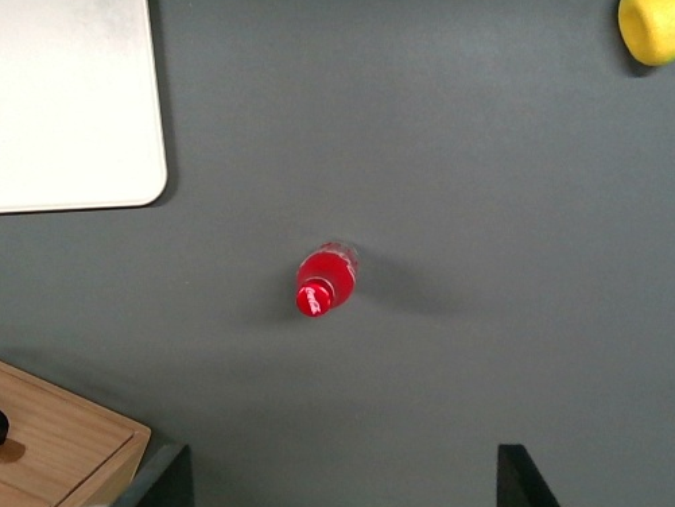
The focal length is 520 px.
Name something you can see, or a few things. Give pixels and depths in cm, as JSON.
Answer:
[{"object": "cabinet", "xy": [30, 452], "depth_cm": 51.5}]

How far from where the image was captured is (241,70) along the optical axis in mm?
572

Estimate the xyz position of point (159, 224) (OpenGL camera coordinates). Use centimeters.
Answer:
(-20.0, 3.2, -60.1)

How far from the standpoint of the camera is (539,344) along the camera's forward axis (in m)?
0.587

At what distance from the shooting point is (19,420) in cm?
55.3

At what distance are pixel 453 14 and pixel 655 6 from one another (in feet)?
0.638

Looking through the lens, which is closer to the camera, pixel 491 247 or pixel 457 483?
pixel 491 247

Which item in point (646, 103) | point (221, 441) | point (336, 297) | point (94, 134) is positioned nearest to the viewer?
point (336, 297)

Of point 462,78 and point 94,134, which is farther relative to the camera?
point 94,134

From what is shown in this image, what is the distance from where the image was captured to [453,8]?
1.798 ft

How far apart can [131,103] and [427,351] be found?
16.93 inches

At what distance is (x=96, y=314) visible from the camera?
62.2 centimetres

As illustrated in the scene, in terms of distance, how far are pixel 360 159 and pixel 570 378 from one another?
35.3 centimetres

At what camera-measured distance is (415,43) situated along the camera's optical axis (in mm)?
555

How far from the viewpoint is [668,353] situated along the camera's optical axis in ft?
1.893

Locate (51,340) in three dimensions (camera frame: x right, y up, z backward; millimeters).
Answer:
(-338, -104, -631)

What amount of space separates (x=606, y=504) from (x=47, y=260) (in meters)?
0.733

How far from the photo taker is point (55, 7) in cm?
57.8
